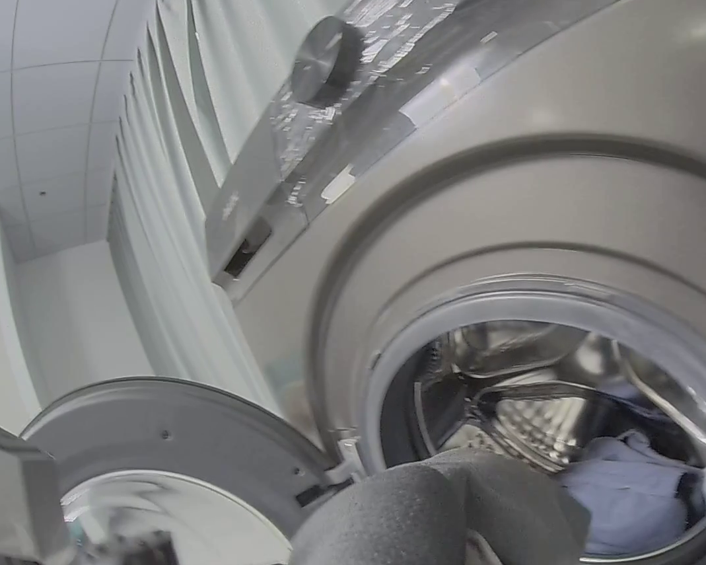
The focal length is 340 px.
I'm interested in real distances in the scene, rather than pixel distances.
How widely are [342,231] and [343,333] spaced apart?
0.294 ft

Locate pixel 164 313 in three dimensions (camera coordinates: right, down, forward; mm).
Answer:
(-1416, 187, 2498)

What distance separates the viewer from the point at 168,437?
0.29 m

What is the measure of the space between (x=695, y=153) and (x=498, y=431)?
55.0 centimetres

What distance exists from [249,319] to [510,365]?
1.260 feet

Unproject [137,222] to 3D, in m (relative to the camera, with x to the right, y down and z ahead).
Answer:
(-1.661, -0.500, 2.542)

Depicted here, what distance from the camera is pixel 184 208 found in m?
1.62

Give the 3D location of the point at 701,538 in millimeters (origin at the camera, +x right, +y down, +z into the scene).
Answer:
(270, 197, 130)

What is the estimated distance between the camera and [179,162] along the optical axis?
1558mm

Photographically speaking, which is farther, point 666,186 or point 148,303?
point 148,303

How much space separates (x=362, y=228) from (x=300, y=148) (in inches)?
2.96

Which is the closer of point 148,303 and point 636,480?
point 636,480

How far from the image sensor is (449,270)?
0.20 metres

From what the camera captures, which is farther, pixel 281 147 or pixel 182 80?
pixel 182 80

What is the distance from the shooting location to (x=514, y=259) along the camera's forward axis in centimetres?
17.1

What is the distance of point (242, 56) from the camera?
4.099 ft

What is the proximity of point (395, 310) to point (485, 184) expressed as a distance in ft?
0.36

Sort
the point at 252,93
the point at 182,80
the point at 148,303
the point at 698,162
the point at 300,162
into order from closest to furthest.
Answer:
1. the point at 698,162
2. the point at 300,162
3. the point at 252,93
4. the point at 182,80
5. the point at 148,303

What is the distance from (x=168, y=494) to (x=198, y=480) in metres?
0.04

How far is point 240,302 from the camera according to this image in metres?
0.41

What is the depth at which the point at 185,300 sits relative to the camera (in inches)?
79.12

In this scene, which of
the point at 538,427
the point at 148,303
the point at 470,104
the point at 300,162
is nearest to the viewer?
the point at 470,104

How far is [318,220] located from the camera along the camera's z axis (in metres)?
0.26
